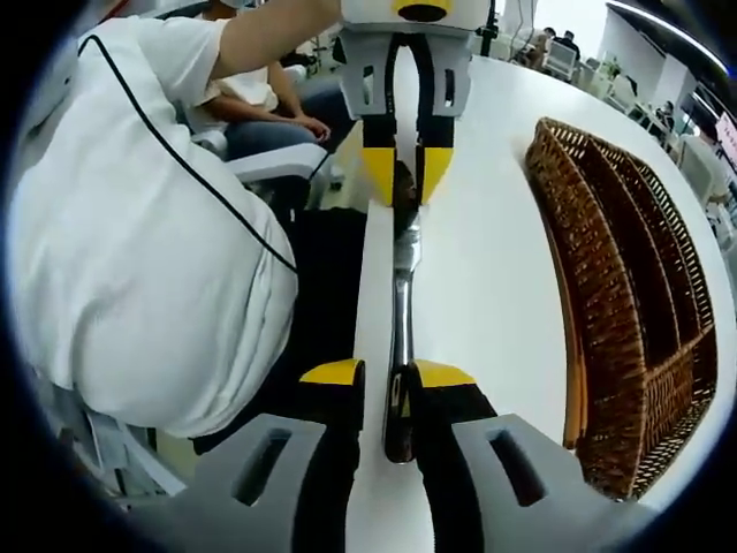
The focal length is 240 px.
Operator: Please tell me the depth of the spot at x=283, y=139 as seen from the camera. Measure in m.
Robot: 0.55 m
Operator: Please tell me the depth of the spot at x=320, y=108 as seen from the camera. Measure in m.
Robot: 0.74 m
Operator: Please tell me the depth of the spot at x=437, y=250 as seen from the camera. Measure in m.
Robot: 0.16 m
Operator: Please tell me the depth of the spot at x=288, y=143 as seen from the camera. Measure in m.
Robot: 0.55 m
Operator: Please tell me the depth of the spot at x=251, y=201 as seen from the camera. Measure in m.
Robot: 0.24 m
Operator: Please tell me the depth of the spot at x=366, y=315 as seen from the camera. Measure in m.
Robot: 0.14 m
